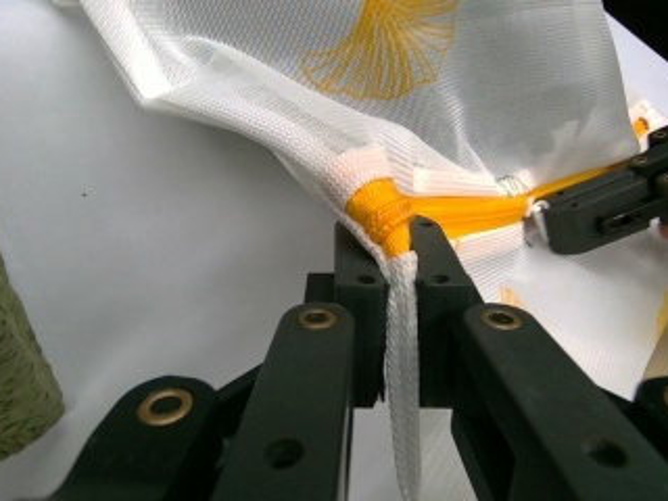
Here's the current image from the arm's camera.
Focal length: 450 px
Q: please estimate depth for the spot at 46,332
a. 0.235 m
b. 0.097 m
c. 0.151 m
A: c
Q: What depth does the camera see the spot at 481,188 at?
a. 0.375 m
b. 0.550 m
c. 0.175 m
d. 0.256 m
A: c
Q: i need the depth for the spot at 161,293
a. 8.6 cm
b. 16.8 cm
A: b
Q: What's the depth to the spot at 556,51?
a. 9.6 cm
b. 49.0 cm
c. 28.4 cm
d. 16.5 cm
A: d
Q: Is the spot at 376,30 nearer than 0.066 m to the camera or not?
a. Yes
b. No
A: b
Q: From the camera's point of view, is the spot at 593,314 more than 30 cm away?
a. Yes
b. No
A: b
